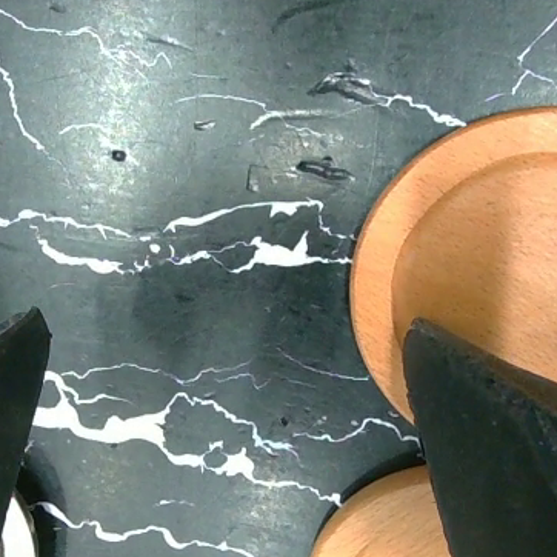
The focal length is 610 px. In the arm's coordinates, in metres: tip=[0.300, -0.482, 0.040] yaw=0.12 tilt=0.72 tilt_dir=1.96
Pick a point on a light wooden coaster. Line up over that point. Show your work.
Light wooden coaster: pixel (556, 234)
Going straight down, the gripper lands at: (240, 309)
Gap right in the image ≈ 0.078 m
Gap up in the image ≈ 0.025 m
Image right, in the arm's axes = (cos(yaw), sin(yaw)) = (cos(0.12), sin(0.12)) = (0.993, 0.120)
Image up, in the arm's axes = (-sin(yaw), cos(yaw)) = (-0.120, 0.993)
Move = gap right * image right + gap up * image up = 0.078 * (0.993, 0.120) + 0.025 * (-0.120, 0.993) = (0.074, 0.034) m
New position = tip + move = (0.300, -0.482) + (0.074, 0.034) = (0.374, -0.448) m
Distance to move = sqrt(0.074^2 + 0.034^2) = 0.081 m
Lined up before moving (within 0.02 m)? 0.081 >= 0.02, so no
